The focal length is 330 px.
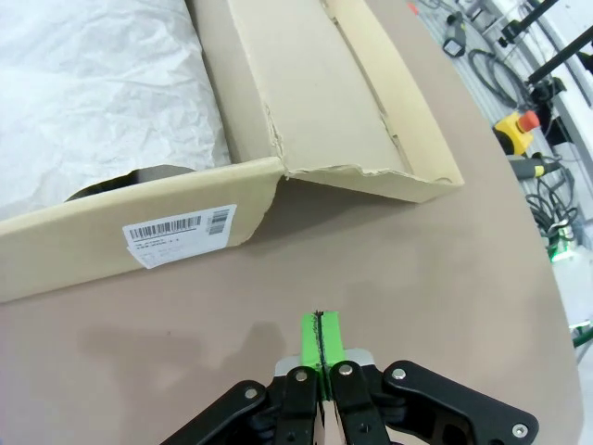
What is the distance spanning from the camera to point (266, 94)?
14.0cm

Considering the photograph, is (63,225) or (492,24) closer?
(63,225)

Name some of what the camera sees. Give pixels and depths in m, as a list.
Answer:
- tissue (93, 93): 0.132 m

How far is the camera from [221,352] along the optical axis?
8.20 inches

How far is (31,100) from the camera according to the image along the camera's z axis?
117mm

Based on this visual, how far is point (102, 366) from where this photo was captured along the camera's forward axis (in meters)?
0.177

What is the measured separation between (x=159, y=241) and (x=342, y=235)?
15.2cm

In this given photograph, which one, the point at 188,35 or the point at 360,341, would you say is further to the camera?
the point at 360,341

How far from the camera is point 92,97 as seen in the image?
0.428 feet

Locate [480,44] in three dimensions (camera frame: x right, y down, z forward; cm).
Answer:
(49.2, -54.5, 73.1)

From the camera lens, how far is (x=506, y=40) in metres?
0.748

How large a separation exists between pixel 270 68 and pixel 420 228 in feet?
0.670

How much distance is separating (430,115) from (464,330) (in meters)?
0.209

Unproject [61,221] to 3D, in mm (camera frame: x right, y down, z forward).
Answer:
(-84, -7, 95)

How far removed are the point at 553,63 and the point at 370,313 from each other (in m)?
0.722

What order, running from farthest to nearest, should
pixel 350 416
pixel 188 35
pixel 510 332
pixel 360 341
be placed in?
pixel 510 332 → pixel 360 341 → pixel 188 35 → pixel 350 416

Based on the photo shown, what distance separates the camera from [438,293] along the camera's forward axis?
0.285 m

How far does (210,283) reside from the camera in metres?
0.219
